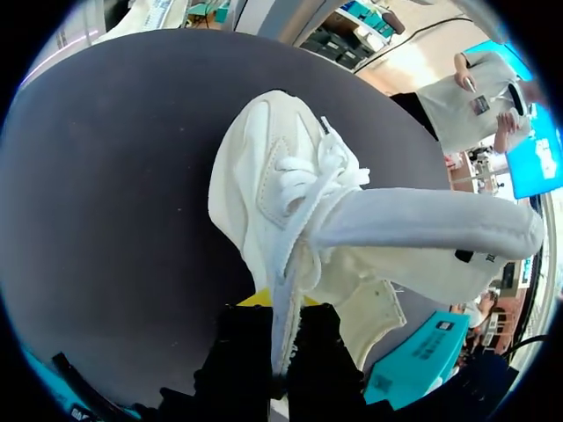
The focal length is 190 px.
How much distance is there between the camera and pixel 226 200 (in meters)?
0.13

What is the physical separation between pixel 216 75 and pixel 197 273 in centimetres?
25.5

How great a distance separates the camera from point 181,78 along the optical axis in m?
0.17

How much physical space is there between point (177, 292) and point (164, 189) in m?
0.10

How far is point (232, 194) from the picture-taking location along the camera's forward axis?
129 millimetres

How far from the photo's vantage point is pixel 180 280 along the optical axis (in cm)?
15.4

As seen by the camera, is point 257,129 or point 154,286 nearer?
point 257,129

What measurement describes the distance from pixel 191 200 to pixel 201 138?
0.07 metres

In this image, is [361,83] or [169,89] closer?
[169,89]

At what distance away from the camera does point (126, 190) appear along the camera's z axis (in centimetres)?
14.1

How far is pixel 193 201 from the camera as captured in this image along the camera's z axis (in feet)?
0.56

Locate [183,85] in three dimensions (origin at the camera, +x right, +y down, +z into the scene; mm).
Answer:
(-126, -170, 175)

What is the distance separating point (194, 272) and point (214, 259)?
0.02 metres

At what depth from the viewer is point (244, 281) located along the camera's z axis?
0.590ft

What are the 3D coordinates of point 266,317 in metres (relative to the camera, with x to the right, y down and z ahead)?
(-0.006, 0.047, 0.076)

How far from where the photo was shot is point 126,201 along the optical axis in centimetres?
14.0

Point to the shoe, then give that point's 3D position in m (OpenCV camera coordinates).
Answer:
[265, 194], at (-0.009, -0.012, 0.111)

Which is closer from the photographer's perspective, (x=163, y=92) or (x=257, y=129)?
(x=257, y=129)
